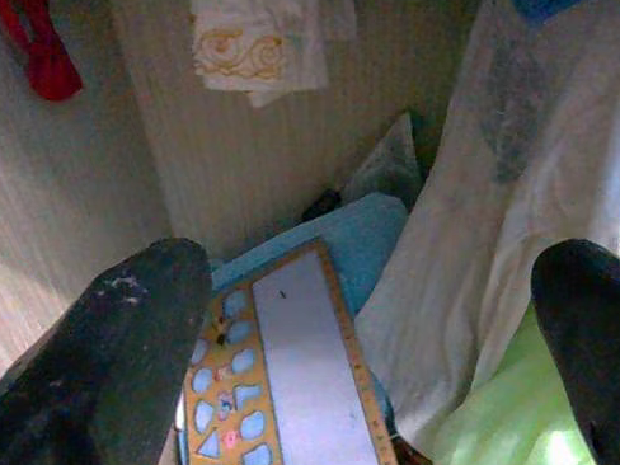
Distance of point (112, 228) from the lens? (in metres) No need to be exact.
0.50m
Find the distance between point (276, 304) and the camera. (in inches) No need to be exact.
24in
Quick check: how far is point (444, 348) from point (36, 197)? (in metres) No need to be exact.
0.34m
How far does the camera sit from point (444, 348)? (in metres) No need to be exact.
0.45m
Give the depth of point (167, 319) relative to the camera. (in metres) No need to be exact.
0.08m
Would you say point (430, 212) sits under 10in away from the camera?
no
